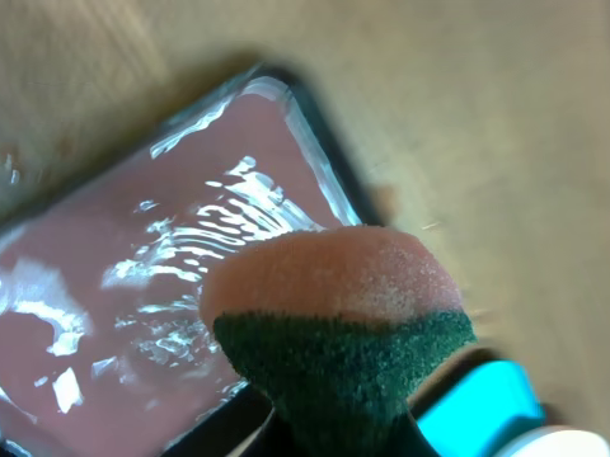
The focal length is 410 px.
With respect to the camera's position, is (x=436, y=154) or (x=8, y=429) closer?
(x=8, y=429)

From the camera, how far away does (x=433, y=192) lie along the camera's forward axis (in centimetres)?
32.4

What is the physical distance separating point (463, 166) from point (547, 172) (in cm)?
10.1

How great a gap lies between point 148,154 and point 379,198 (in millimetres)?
160

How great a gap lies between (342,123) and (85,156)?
0.157 metres

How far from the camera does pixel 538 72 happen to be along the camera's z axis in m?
0.334

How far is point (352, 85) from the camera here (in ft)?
0.919

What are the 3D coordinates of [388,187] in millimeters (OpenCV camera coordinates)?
(63, -31, 308)

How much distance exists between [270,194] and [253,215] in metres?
0.017

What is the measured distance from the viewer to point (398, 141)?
0.302 metres

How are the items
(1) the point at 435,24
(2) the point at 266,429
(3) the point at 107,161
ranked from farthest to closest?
(1) the point at 435,24
(3) the point at 107,161
(2) the point at 266,429

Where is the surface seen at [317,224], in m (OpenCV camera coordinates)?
(0.009, -0.003, 0.289)

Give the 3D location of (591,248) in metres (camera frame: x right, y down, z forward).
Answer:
(0.305, 0.021, 0.412)

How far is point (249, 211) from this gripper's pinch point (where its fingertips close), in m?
0.187

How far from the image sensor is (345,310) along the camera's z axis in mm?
68

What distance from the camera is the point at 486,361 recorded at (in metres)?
0.393

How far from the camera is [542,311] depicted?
406 mm

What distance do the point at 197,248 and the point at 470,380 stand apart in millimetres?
289

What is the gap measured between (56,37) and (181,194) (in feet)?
0.327

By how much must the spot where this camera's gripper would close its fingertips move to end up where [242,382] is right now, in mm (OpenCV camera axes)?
(-52, 77, 205)

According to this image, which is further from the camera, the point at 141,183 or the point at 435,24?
the point at 435,24

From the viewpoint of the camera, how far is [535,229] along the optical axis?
0.375 m

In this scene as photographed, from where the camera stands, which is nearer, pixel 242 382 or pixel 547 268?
pixel 242 382

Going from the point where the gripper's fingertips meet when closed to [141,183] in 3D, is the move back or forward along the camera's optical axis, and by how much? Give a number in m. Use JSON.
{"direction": "forward", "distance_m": 0.151}

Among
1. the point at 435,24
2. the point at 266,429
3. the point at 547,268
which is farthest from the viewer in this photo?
the point at 547,268

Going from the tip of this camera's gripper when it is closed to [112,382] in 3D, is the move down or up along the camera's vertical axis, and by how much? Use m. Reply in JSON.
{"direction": "down", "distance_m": 0.063}

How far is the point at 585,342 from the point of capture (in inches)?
17.57
